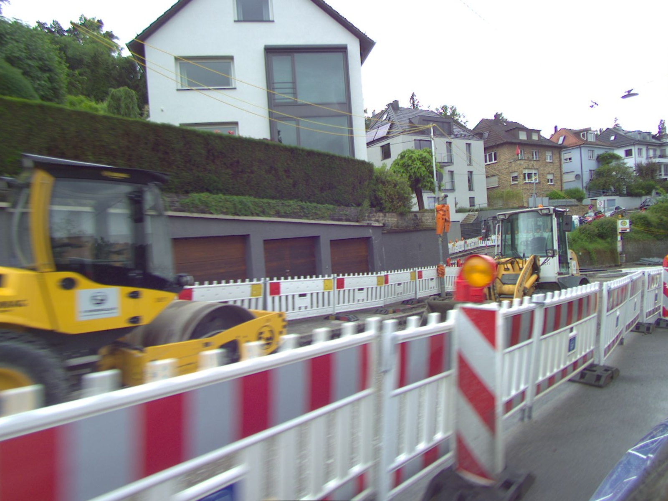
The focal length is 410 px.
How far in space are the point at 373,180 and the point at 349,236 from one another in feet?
9.77

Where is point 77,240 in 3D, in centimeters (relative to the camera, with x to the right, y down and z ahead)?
(-264, -10, 412)

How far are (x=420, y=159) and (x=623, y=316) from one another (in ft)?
40.1

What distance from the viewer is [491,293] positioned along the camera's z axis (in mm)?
8702

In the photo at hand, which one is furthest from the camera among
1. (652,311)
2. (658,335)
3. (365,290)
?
(365,290)

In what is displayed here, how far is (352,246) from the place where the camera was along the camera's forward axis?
14144mm

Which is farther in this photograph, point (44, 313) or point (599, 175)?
point (599, 175)

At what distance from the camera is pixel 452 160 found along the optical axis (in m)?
47.9

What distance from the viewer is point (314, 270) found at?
12769 mm

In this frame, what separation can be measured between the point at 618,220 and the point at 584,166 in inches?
1235

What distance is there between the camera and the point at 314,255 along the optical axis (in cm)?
1282

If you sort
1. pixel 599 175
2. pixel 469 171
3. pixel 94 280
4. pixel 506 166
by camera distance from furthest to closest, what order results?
pixel 599 175 → pixel 506 166 → pixel 469 171 → pixel 94 280

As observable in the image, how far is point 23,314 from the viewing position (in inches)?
142

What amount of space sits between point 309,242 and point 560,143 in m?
57.5

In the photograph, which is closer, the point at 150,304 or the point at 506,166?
the point at 150,304

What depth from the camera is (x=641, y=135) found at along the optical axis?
70.9 meters

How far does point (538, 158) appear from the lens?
53829 mm

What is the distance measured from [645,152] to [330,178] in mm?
79156

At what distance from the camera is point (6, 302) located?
3551 millimetres

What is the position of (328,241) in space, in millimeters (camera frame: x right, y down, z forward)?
(-168, -264, 12865)

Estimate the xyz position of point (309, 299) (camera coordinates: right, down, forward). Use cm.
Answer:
(-60, 113, 1006)

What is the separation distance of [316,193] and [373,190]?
317cm

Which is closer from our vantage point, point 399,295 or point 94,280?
point 94,280
